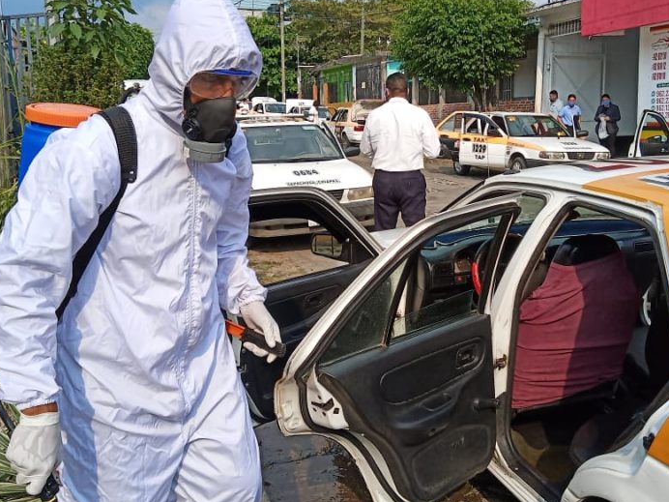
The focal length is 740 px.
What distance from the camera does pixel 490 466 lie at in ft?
9.26

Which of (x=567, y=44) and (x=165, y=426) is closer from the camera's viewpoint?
(x=165, y=426)

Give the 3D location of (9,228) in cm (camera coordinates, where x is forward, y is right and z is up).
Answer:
(181, -79, 5)

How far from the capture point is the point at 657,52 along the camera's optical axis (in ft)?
56.4

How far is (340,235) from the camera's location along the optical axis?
3924 millimetres

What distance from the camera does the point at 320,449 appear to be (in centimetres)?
396

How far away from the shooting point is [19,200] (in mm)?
1834

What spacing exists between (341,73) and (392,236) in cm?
4135

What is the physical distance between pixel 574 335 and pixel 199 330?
5.33ft

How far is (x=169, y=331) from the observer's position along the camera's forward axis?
2024 millimetres

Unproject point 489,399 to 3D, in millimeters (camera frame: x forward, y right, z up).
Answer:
(2735, 576, -551)

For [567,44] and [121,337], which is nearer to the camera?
[121,337]

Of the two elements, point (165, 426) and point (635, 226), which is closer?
point (165, 426)

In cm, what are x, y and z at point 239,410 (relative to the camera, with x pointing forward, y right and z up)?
(224, -29, -48)

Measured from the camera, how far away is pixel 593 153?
13.1 meters

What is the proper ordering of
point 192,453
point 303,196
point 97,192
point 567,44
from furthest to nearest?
point 567,44 > point 303,196 > point 192,453 > point 97,192

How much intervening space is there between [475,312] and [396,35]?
76.5ft

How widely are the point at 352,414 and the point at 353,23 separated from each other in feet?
172

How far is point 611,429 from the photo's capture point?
277 cm

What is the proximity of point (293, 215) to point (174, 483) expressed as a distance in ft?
6.02

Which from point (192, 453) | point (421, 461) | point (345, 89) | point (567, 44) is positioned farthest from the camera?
point (345, 89)

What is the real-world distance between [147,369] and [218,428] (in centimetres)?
32

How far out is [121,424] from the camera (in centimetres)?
202
